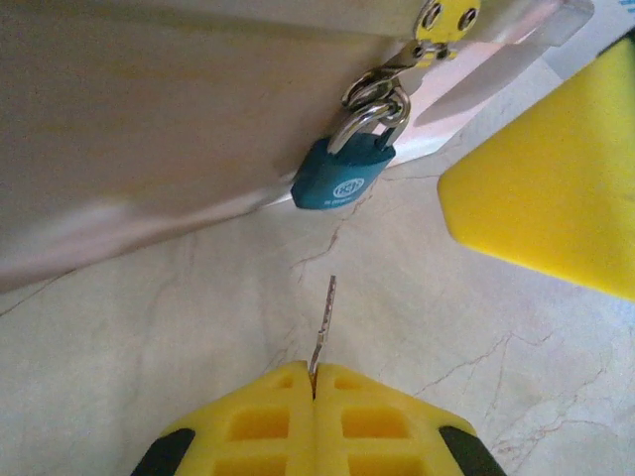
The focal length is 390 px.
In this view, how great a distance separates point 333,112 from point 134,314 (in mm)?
67

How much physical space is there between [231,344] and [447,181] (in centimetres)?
6.7

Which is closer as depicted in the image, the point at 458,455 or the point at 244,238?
the point at 458,455

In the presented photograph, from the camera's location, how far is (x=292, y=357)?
109 mm

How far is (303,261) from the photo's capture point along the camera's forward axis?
0.128m

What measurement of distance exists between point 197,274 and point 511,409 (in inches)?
4.79

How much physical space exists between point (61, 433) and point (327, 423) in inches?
2.15

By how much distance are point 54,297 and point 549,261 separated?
10.0cm

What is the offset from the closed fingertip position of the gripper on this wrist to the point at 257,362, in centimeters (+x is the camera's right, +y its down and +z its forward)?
(-1.5, -0.2, 1.1)

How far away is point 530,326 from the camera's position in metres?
0.172

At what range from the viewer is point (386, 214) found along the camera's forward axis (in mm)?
162

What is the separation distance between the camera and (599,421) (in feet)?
0.535

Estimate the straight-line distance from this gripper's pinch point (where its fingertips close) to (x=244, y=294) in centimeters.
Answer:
3.4

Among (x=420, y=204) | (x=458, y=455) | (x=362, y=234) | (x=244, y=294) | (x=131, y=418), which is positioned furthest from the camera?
(x=420, y=204)

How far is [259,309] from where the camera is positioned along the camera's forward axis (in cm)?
11.2

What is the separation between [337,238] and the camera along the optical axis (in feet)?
0.463

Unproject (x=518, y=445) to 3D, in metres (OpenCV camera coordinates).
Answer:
(0.072, 0.072, 0.134)

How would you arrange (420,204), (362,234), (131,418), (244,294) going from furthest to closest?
(420,204) → (362,234) → (244,294) → (131,418)

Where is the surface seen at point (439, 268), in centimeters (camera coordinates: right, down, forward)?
(5.3, 1.2, 16.1)

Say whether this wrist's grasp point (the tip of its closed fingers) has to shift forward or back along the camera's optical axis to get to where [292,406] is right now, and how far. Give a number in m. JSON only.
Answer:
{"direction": "back", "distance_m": 0.022}

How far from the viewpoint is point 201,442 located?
0.060 metres

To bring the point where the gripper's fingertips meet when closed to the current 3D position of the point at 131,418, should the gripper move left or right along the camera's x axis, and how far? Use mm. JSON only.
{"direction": "left", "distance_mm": 40}

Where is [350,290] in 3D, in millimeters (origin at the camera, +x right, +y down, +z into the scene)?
(13, 17, 132)

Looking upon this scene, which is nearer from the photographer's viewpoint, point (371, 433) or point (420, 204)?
point (371, 433)

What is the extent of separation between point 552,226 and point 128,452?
90 millimetres

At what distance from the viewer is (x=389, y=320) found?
13.4 centimetres

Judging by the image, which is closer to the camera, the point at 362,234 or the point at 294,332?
the point at 294,332
